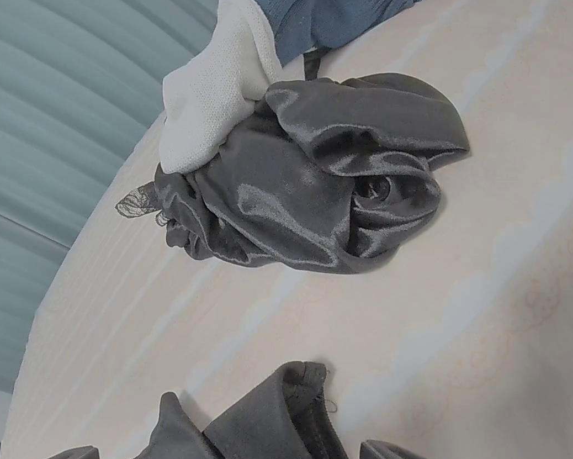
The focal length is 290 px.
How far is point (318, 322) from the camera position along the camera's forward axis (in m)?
0.14

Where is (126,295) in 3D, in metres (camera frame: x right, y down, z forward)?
(-0.203, 0.078, 0.321)

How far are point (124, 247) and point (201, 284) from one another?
300 millimetres

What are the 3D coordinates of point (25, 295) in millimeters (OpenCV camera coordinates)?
(-1601, 316, 1274)

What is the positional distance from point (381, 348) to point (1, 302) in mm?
2128

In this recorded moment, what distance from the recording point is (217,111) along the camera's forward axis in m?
0.22

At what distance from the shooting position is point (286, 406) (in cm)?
10.2

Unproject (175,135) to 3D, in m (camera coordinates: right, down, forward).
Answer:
(-0.092, -0.085, 0.238)

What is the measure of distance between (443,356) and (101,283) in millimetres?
524

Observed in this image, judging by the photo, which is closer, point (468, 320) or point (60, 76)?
point (468, 320)

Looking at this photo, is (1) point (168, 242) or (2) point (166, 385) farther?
(1) point (168, 242)

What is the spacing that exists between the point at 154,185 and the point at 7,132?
1.48 metres

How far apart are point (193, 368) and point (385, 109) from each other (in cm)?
18.8

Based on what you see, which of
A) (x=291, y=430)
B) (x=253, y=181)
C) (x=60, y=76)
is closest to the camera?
(x=291, y=430)

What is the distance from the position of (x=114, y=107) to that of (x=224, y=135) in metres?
1.36

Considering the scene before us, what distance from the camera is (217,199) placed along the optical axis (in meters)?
0.19

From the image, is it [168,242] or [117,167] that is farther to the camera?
[117,167]

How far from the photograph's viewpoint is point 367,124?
5.10 inches

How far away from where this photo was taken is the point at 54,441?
0.851 feet

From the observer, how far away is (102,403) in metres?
0.23

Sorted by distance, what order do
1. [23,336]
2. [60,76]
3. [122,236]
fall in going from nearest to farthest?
[122,236] < [60,76] < [23,336]

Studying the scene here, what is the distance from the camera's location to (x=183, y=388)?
164mm

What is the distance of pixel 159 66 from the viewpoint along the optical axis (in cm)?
125.6
